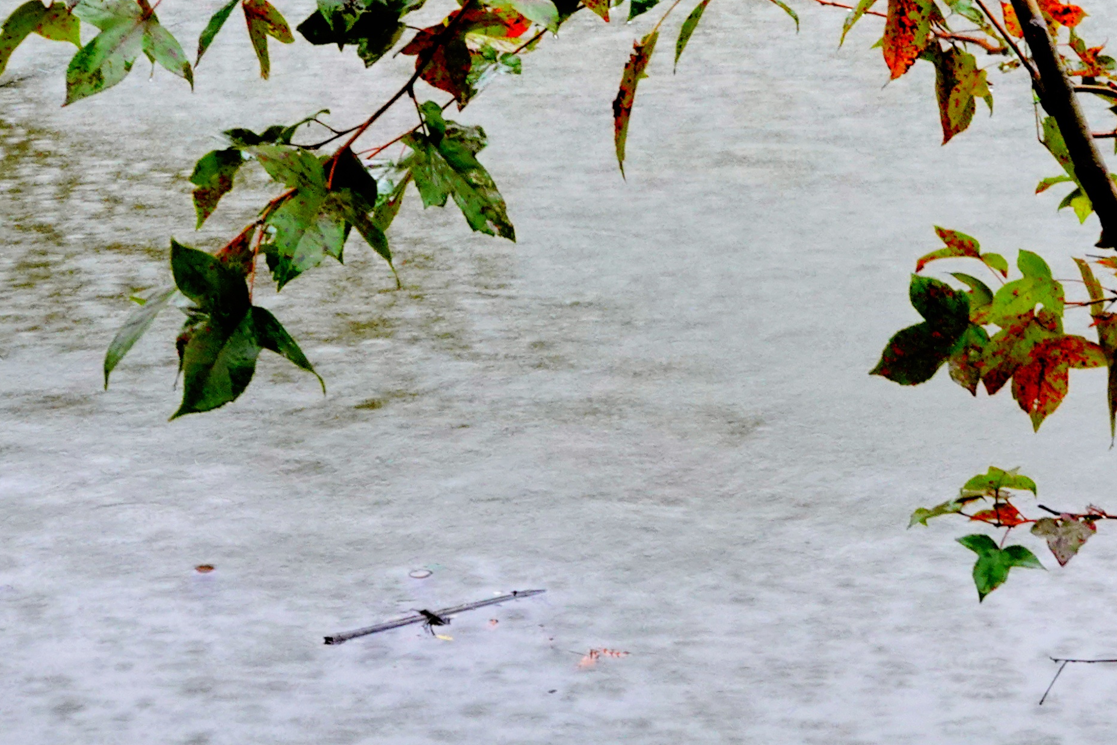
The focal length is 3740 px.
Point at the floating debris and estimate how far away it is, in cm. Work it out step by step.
Location: (430, 616)
Endpoints: (322, 641), (542, 589)
Size in pixels = sqrt((542 - 322)^2 + (641 - 589)^2) = 226 px
True size: about 23.4 cm
Depth = focal length * true size / size in pixels = 3740 * 23.4 / 226 = 387.2 cm
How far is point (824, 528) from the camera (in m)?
4.083
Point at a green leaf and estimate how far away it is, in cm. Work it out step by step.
Location: (214, 328)
Endpoints: (212, 257), (214, 407)
Size in pixels = sqrt((214 - 212)^2 + (407 - 257)^2) = 150 px
True size: about 10.8 cm
Depth = focal length * true size / size in pixels = 3740 * 10.8 / 150 = 269.3 cm
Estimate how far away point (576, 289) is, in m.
4.684
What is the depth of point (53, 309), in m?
4.652
